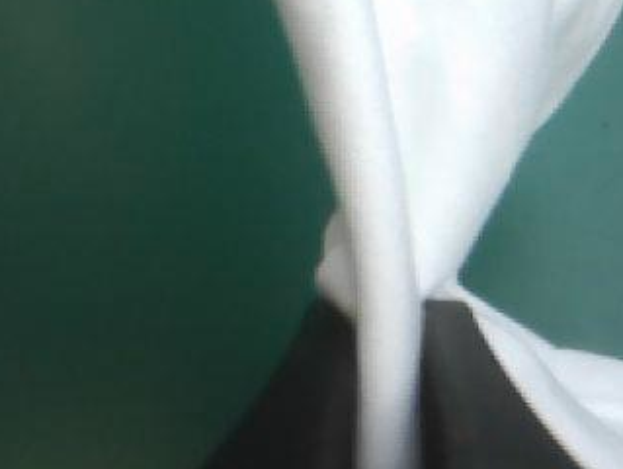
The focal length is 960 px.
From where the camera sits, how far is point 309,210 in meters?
0.300

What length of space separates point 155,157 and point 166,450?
88mm

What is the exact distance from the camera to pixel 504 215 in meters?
0.290

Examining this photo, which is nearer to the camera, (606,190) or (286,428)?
(286,428)

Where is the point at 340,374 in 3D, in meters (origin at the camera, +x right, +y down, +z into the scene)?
(0.003, 0.014, 0.098)

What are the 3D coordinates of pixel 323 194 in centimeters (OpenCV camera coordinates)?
(0.4, -1.2, 30.0)

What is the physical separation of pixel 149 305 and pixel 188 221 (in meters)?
0.028

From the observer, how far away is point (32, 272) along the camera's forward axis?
1.018 ft

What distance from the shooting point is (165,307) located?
0.302 meters

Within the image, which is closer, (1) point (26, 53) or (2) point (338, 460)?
(2) point (338, 460)

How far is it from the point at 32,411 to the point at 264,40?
5.21 inches

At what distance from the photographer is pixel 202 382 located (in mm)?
295

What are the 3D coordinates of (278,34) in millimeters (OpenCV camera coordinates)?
(-11, -65, 312)

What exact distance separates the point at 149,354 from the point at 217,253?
35mm

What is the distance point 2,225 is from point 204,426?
0.090 metres

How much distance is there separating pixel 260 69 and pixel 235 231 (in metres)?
0.053

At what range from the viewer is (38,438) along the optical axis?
0.300m

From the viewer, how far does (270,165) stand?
30.5cm

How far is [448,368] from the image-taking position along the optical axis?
9.8 cm

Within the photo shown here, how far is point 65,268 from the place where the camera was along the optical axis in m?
0.309
